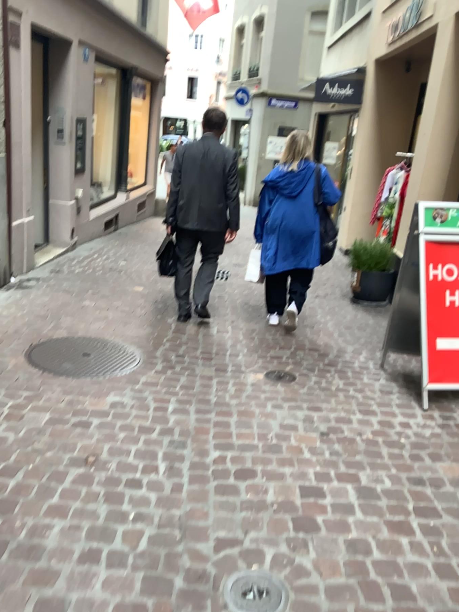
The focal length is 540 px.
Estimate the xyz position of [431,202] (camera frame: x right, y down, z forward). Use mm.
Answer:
(1242, -638, 3289)

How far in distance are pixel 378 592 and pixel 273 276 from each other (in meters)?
2.86

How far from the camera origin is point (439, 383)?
3.15 meters

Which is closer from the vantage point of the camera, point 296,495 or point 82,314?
point 296,495

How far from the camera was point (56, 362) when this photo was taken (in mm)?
3282

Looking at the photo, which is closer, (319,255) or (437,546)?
(437,546)

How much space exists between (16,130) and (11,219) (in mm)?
783

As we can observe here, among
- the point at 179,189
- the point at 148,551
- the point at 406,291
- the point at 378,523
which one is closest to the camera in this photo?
the point at 148,551

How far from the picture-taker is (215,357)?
3.66m

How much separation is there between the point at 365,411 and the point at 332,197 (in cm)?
186

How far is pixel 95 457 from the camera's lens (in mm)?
2334

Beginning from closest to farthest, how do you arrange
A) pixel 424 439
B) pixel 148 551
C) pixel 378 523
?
pixel 148 551 < pixel 378 523 < pixel 424 439

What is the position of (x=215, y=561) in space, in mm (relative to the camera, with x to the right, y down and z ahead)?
(-48, 859, 1827)

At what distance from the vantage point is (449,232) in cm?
312

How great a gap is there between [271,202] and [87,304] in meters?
1.73

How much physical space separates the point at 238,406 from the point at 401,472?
0.93 m

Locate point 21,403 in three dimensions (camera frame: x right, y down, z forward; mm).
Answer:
(-1051, 493, 2737)

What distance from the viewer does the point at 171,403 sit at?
2927 millimetres

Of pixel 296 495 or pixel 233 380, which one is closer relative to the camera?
pixel 296 495

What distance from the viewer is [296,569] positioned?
1.81m

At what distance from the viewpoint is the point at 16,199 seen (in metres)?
4.74

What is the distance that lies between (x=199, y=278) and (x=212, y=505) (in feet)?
8.03

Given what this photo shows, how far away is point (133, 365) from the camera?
3387 mm
